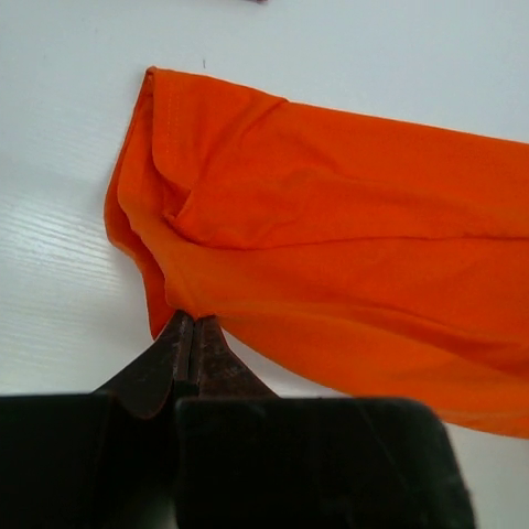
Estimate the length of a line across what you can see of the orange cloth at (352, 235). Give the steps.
Physical size ≈ 21.9 cm
Edge pixels: (322, 383), (377, 117)
Size in the image = √((377 − 322)² + (383 − 117)²) = 272 px
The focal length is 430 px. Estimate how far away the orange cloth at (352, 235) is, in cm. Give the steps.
Depth = focal length × physical size ÷ size in the image = 430 × 21.9 ÷ 272 = 34.6 cm
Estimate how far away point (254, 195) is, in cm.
32.2
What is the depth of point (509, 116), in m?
0.388
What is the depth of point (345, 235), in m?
0.339
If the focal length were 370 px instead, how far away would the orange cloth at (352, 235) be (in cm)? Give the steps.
Depth = focal length × physical size ÷ size in the image = 370 × 21.9 ÷ 272 = 29.8 cm
